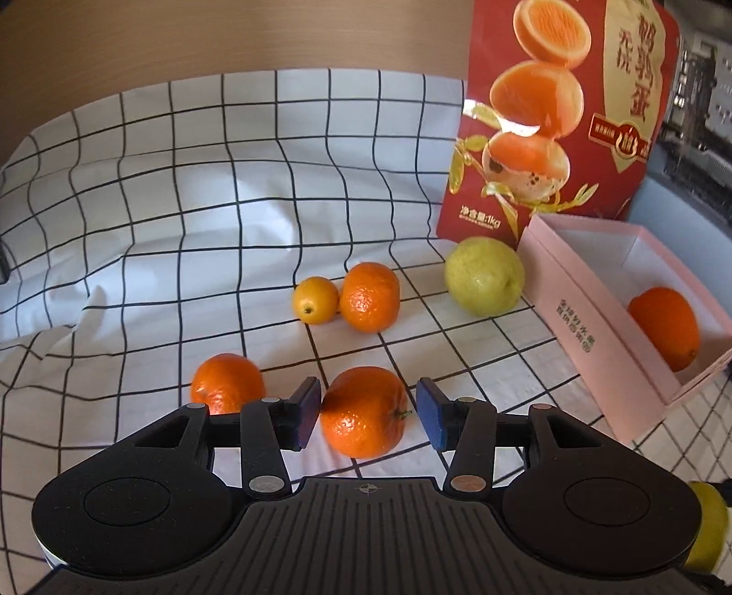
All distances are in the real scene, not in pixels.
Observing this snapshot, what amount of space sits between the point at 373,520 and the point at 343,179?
27.6cm

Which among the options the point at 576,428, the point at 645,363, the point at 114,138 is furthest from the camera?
the point at 114,138

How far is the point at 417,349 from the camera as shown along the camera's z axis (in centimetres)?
23.6

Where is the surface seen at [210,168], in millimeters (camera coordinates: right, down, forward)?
(-120, -102, 230)

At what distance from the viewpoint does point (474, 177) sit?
29.6cm

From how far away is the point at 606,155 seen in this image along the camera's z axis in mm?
254

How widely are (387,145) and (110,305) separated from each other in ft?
0.95

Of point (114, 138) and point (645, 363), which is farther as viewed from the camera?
point (114, 138)

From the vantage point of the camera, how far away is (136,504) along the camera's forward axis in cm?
4.6

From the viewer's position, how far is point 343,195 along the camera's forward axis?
28.3cm

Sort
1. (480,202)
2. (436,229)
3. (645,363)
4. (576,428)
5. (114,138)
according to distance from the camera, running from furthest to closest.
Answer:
1. (436,229)
2. (480,202)
3. (114,138)
4. (645,363)
5. (576,428)

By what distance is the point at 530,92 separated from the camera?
22.7 cm

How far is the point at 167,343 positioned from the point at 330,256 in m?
0.15

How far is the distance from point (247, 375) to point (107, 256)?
17.1cm

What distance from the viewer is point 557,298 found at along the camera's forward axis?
0.817 ft

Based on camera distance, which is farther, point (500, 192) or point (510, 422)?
point (500, 192)

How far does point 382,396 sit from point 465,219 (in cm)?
23.6

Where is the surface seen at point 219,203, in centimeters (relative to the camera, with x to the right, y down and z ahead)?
(-11.3, -7.6, 23.9)

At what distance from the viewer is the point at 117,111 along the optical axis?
0.20m

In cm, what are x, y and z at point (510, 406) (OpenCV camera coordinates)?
(9.5, 6.9, 20.4)

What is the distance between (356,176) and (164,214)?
6.70 inches

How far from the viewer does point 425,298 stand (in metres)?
0.28

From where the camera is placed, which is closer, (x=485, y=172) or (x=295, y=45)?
(x=295, y=45)
